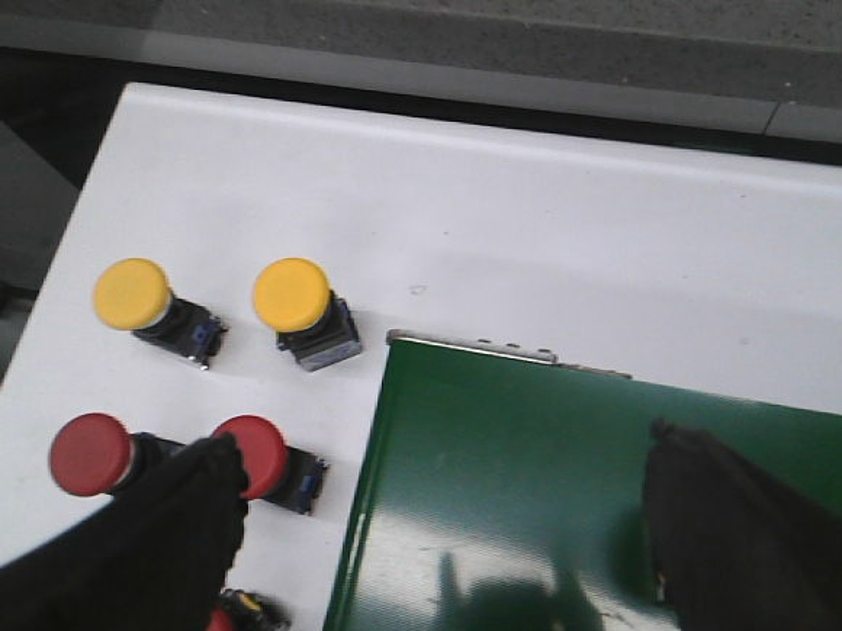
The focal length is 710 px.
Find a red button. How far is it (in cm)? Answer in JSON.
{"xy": [90, 450], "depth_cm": 32.2}
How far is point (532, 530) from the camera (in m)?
0.295
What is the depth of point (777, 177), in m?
0.414
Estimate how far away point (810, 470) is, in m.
0.290
